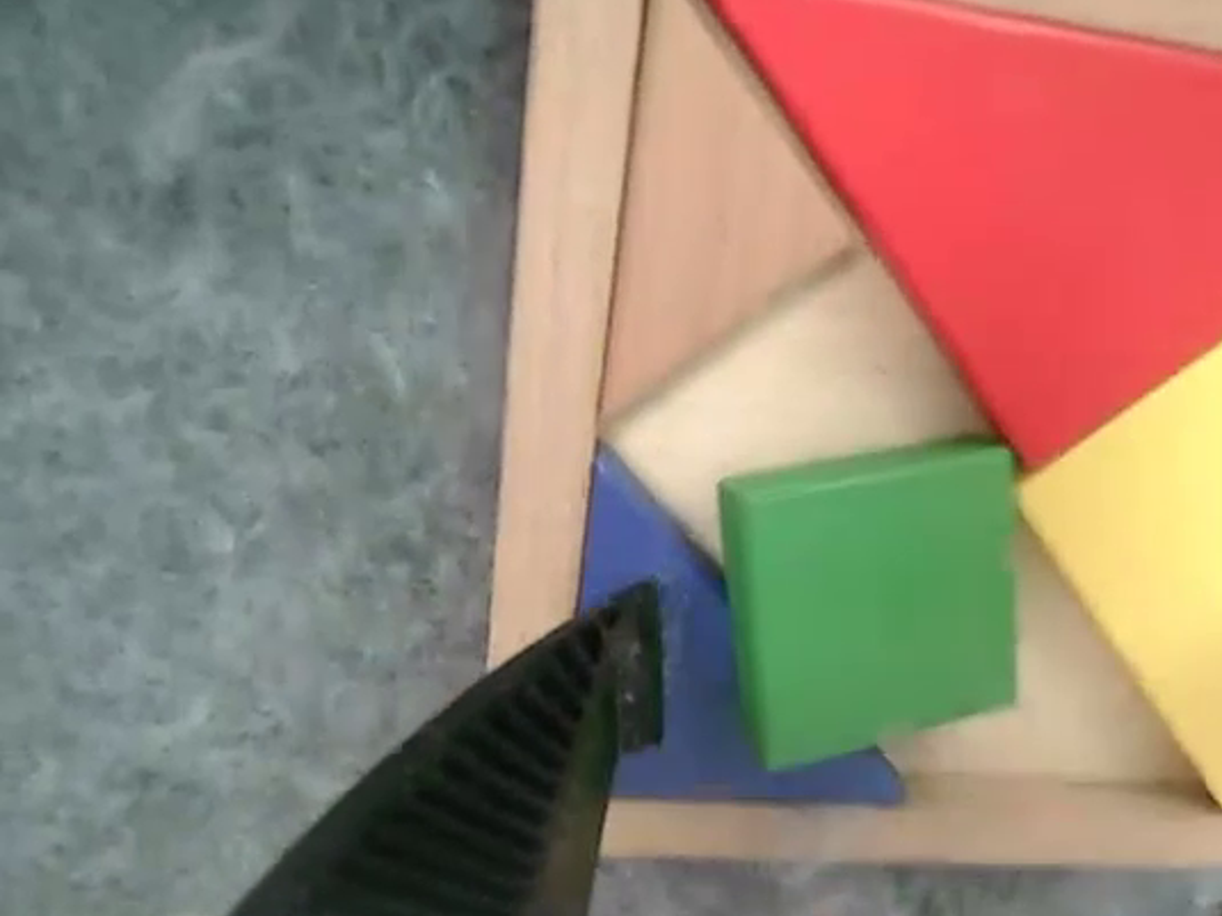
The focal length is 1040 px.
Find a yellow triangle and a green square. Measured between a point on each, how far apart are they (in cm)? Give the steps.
Yellow triangle: at (1200, 524), depth ≈ 13.8 cm
Green square: at (871, 576), depth ≈ 12.9 cm
Difference in the image plane ≈ 4.5 cm
Depth difference = 13.8 - 12.9 = 0.9 cm
Distance = √(difference in the image plane² + depth difference²) = √(4.5² + 0.9²) = 4.6 cm
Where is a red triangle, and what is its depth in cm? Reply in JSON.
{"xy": [1088, 204], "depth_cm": 12.2}
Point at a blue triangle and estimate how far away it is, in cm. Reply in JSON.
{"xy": [702, 759], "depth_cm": 14.7}
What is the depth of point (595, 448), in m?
0.13
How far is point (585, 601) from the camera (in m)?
0.13
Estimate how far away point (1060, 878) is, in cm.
18.2
